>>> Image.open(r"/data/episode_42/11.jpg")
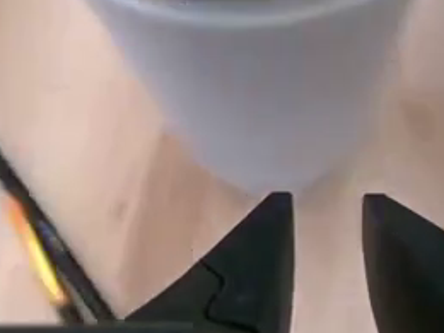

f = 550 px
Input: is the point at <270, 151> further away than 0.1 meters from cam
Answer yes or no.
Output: Yes.
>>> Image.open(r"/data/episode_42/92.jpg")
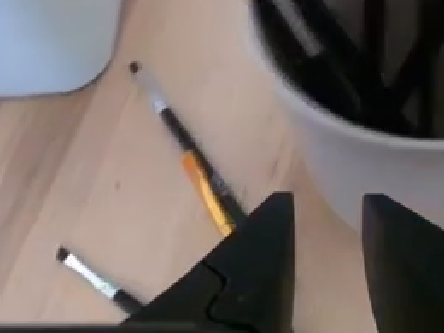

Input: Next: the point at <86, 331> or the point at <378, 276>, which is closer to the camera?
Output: The closer one is the point at <86, 331>.
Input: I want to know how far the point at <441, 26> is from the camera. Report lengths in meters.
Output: 0.149 meters.
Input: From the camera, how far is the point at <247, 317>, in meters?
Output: It's 0.063 meters away.
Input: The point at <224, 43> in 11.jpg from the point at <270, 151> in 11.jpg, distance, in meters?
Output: I'd say 0.059 meters.
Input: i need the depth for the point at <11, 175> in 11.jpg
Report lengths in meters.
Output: Depth: 0.218 meters.
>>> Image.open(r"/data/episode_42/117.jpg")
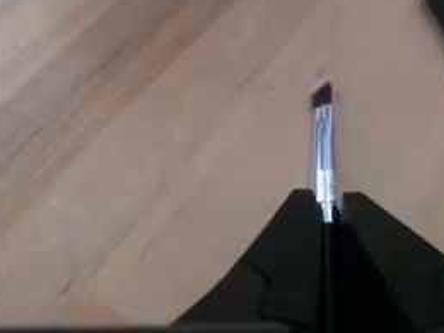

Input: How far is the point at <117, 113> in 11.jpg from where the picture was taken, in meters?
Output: 0.226 meters or so.
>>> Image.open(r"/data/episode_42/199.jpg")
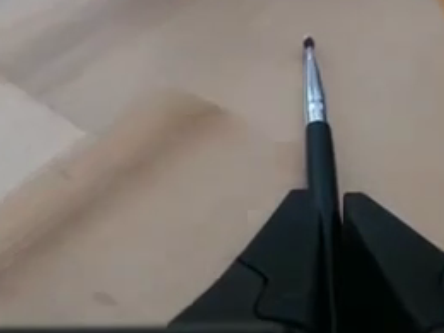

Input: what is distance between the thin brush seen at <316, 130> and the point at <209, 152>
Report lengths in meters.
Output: Looks like 0.024 meters.
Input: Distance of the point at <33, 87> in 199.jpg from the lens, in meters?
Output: I'd say 0.143 meters.
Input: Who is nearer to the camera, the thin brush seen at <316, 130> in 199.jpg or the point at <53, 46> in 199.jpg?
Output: The nearer one is the thin brush seen at <316, 130> in 199.jpg.
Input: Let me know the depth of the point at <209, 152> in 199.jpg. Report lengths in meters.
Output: It's about 0.125 meters away.
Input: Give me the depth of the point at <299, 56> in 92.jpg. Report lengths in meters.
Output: I'd estimate 0.146 meters.
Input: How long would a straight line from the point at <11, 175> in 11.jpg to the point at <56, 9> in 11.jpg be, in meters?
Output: Looks like 0.082 meters.
